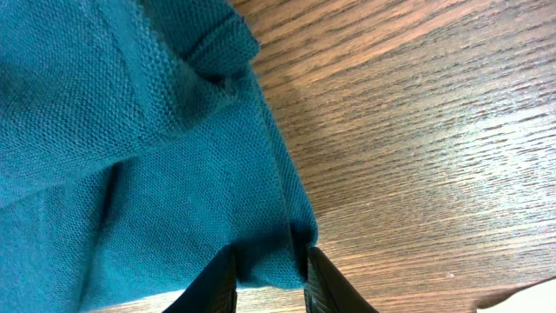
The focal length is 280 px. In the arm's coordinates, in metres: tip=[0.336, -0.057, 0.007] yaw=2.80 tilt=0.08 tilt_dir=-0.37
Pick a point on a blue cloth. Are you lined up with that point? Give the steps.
Blue cloth: pixel (149, 178)
Spot straight below the gripper: (275, 256)
Offset right in the picture: about -0.046 m
Offset up in the picture: about 0.022 m
Picture right, in the arm's axes = (cos(yaw), sin(yaw)) = (cos(2.80), sin(2.80)) = (-0.942, 0.335)
Picture up, in the arm's axes = (-sin(yaw), cos(yaw)) = (-0.335, -0.942)
Move = offset right * picture right + offset up * picture up = -0.046 * (-0.942, 0.335) + 0.022 * (-0.335, -0.942) = (0.036, -0.036) m
Target = tip + move = (0.336, -0.057) + (0.036, -0.036) = (0.372, -0.093) m
Length of the move = sqrt(0.036^2 + (-0.036)^2) = 0.051 m
Lined up (within 0.02 m)? 0.051 >= 0.02, so no
